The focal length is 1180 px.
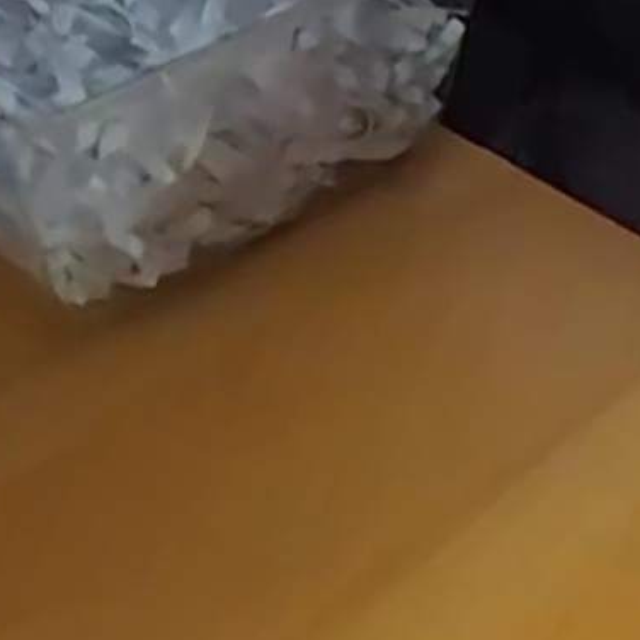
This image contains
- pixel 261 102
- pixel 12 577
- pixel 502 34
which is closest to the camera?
pixel 12 577

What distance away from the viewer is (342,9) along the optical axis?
600mm

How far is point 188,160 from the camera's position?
0.55 m

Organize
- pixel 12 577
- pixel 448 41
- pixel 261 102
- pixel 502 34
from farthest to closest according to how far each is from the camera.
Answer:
pixel 502 34
pixel 448 41
pixel 261 102
pixel 12 577

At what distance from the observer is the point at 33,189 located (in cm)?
55.3

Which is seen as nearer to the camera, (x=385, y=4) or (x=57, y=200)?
(x=57, y=200)

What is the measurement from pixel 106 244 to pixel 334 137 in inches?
5.94

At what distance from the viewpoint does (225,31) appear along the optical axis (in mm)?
568

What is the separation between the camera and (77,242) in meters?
0.56

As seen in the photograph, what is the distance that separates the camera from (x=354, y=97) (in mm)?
622

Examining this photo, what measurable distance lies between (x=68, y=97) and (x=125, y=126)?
3.2 cm

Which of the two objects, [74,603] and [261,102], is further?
[261,102]

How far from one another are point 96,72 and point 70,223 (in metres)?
0.07

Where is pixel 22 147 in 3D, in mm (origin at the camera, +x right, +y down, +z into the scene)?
(-138, -80, 556)

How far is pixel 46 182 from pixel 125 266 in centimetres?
5.3

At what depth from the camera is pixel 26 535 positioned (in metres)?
0.52

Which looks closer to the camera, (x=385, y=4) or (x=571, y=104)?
(x=385, y=4)

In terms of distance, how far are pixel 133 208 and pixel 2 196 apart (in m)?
0.07

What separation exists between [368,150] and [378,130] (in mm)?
17

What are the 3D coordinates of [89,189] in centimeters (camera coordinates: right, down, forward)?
(-10.4, -5.9, 53.9)

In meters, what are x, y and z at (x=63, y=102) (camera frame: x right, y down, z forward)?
(-0.118, -0.100, 0.550)

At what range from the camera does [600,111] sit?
982mm

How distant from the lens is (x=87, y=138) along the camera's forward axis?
544 millimetres
